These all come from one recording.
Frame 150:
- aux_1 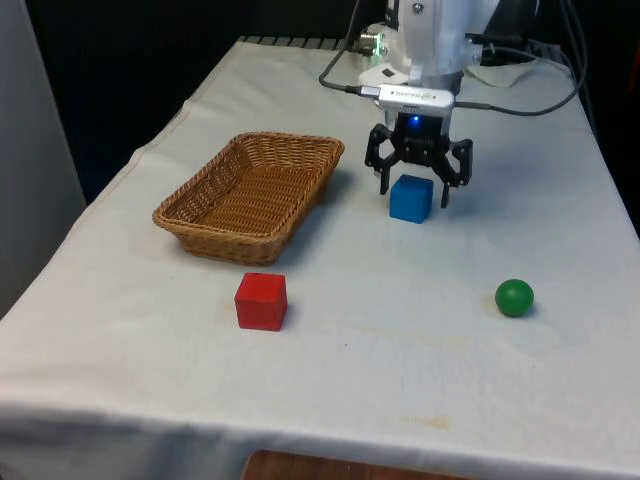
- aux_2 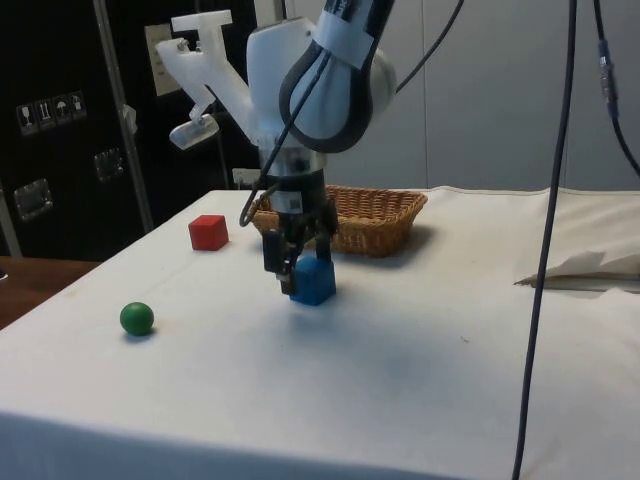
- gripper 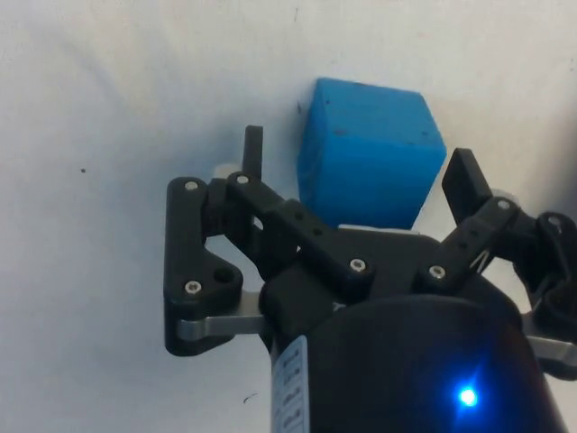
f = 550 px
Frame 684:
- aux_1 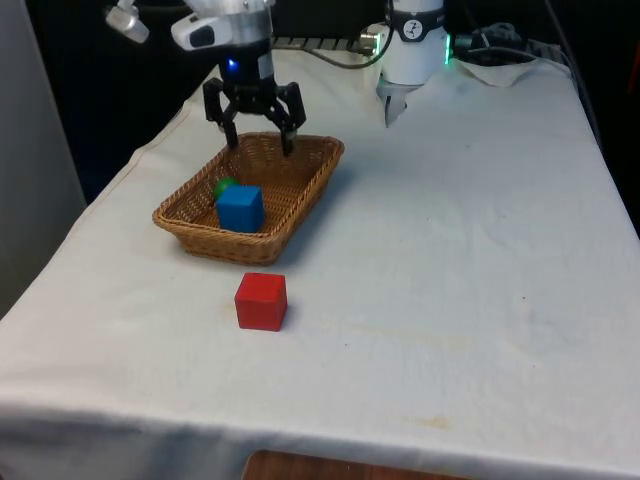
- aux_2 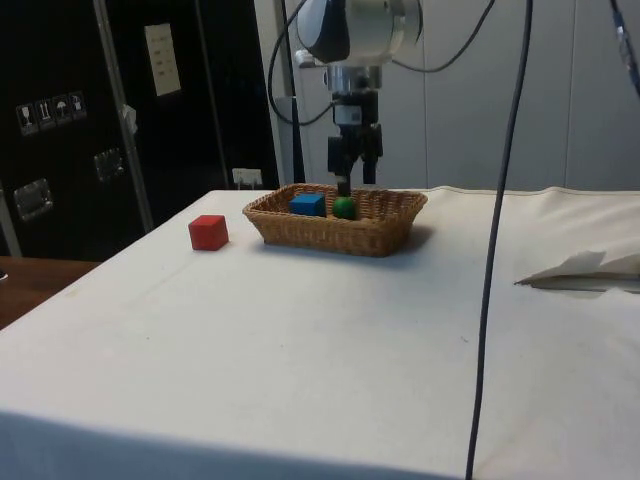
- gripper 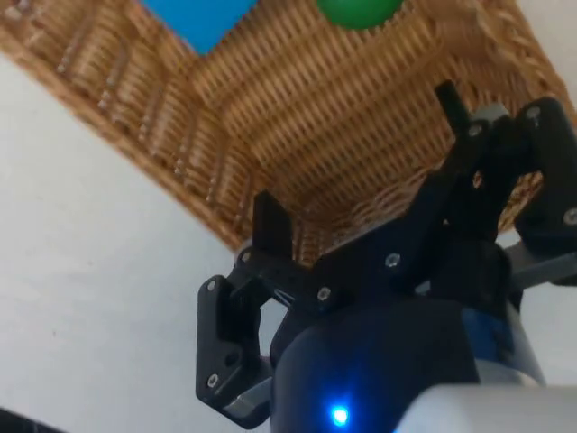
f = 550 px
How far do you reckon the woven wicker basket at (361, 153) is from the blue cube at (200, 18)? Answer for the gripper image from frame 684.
140 millimetres
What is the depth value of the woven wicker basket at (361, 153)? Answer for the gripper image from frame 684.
332 millimetres
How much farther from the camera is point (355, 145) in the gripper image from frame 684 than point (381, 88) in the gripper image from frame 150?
76 millimetres
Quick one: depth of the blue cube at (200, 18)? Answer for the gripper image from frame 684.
224 millimetres
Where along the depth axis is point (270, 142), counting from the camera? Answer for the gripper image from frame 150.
272 millimetres
